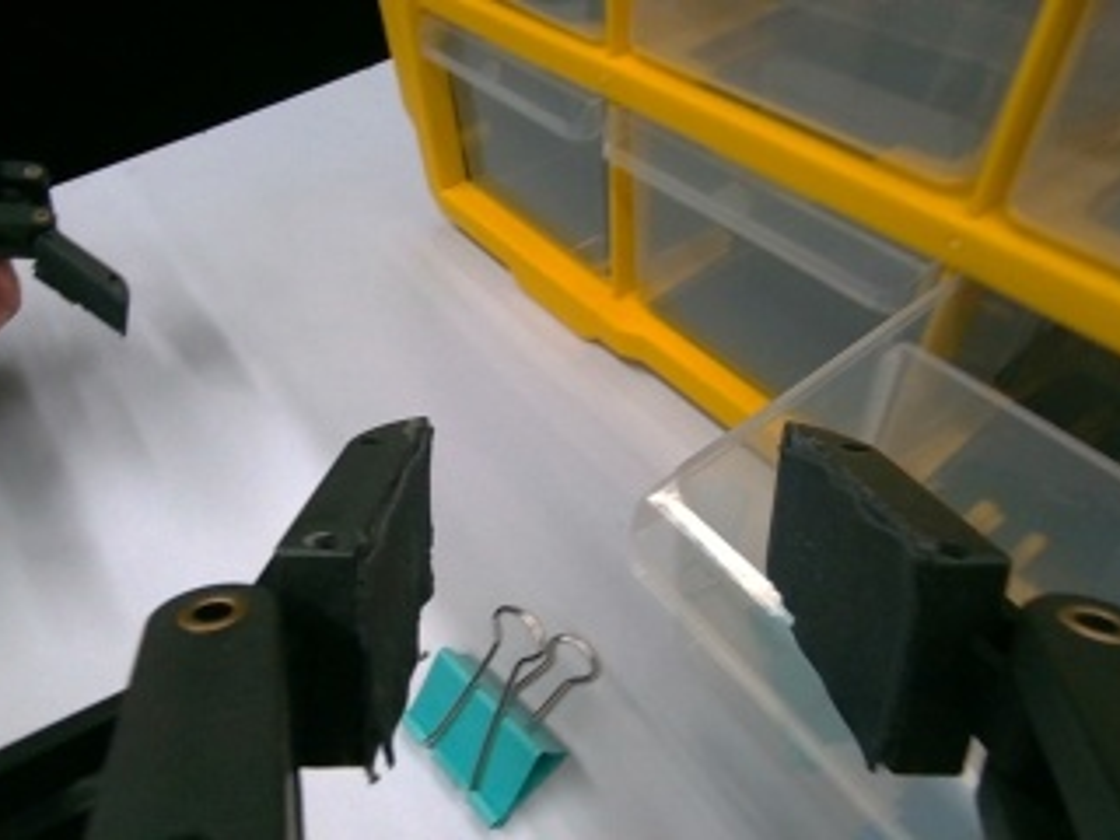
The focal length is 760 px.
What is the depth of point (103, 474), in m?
0.304
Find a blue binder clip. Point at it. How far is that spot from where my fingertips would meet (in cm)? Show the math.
Where the fingertips would meet: at (587, 464), depth ≈ 11.2 cm
Blue binder clip: at (498, 750), depth ≈ 20.1 cm
Ahead = object depth − fingertip depth = 20.1 − 11.2 = 8.9 cm
Right of the fingertips ≈ -1.6 cm
Down from the fingertips ≈ 8.1 cm
Distance = √(ahead² + right² + down²) = √(8.9² + (-1.6)² + 8.1²) = 12.1 cm
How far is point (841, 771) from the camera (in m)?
0.101
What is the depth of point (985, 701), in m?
0.070
